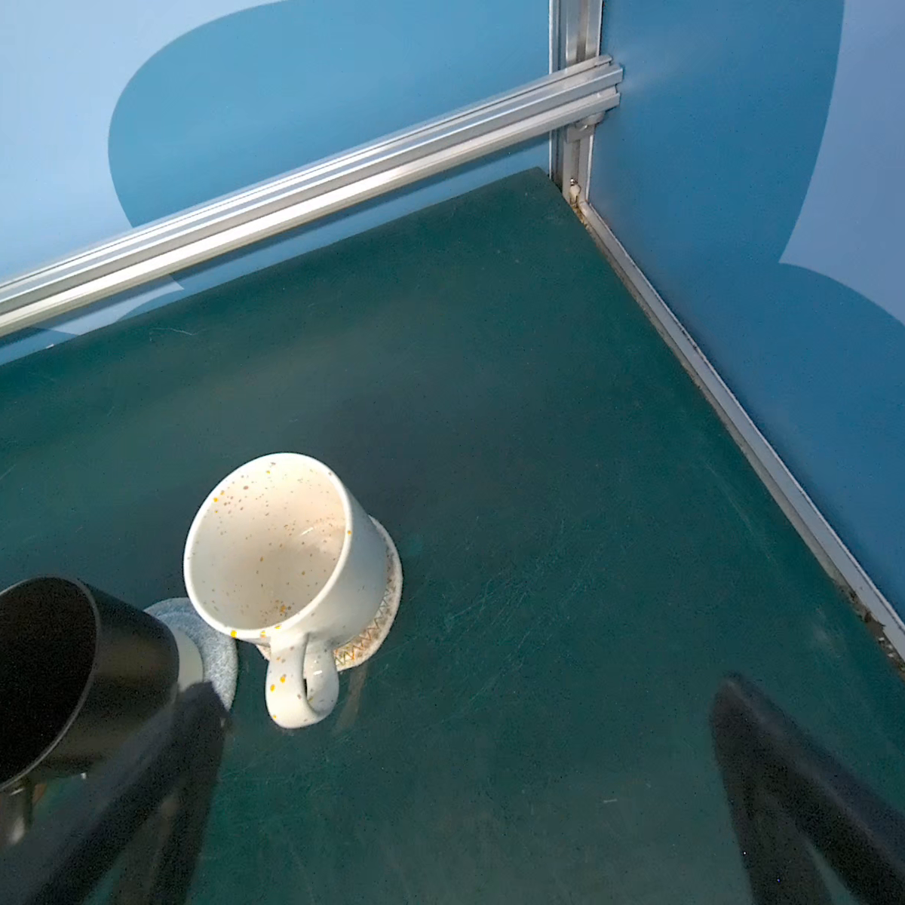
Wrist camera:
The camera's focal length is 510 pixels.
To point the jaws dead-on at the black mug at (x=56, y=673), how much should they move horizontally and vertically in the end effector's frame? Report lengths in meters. Left 0.228 meters; down 0.169 meters.
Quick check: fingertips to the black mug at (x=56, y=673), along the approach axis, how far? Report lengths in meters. Approx. 0.141 meters.
